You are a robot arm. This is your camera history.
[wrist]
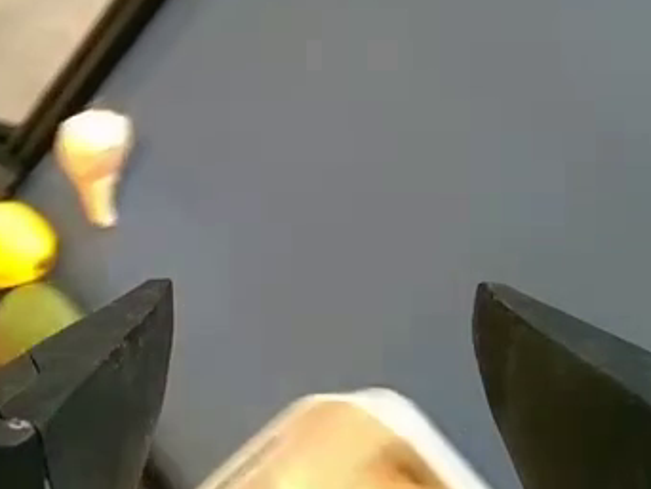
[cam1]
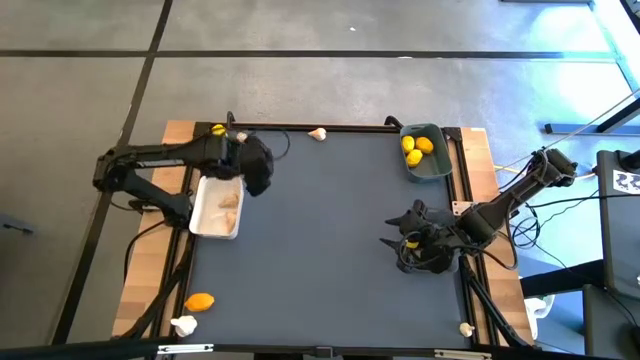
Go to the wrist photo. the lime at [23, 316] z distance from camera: 13.3 in
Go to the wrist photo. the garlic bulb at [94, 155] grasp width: 1.5 in
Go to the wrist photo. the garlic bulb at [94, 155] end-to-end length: 2.2 in
